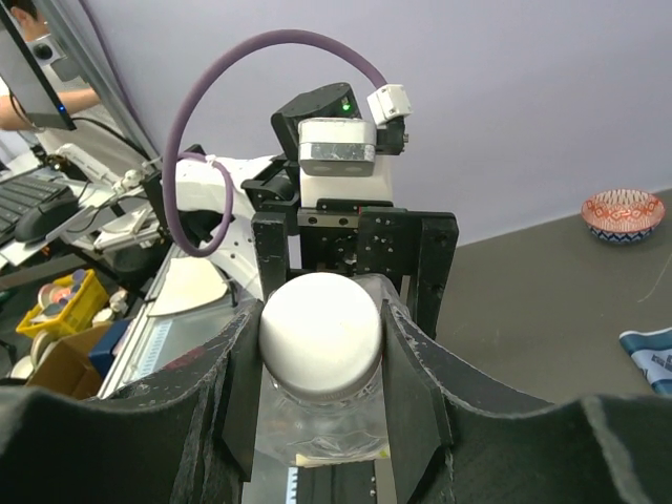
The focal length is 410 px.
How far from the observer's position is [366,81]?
0.697 m

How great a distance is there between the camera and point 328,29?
647 millimetres

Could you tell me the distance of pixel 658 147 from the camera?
2.506ft

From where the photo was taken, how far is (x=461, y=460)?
6.2 centimetres

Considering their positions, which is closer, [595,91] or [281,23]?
[281,23]

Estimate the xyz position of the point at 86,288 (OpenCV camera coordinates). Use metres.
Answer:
(-1.567, 0.206, 2.565)

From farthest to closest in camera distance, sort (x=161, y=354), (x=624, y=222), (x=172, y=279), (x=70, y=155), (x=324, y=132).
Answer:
1. (x=70, y=155)
2. (x=172, y=279)
3. (x=161, y=354)
4. (x=624, y=222)
5. (x=324, y=132)

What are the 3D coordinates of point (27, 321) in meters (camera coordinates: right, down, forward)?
(-1.852, 0.399, 2.445)

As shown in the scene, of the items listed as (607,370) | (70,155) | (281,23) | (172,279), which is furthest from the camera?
(70,155)

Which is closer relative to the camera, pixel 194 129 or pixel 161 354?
pixel 194 129

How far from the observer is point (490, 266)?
77.0 centimetres

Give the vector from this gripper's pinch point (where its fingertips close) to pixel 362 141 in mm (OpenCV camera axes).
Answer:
(18, -81, 70)

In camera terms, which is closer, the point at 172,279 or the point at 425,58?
the point at 425,58

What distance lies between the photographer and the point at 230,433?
9.1 centimetres

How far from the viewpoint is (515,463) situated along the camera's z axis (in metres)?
0.051

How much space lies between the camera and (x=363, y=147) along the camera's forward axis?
22.0cm

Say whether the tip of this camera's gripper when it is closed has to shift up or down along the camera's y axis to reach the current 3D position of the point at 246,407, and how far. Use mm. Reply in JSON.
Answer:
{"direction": "down", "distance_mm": 20}

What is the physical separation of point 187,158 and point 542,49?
0.583 meters

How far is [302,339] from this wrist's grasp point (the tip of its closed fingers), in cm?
2.1

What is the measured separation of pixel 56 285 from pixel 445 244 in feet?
10.065

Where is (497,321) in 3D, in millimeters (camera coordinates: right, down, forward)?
(265, 109, 674)

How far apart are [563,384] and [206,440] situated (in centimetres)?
60.7

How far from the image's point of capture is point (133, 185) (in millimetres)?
790

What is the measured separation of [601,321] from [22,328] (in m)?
2.895

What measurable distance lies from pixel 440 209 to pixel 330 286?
0.748 metres

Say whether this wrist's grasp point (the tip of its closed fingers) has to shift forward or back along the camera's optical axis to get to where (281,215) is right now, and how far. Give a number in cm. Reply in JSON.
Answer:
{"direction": "forward", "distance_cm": 10.7}

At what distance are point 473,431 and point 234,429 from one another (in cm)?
5.9
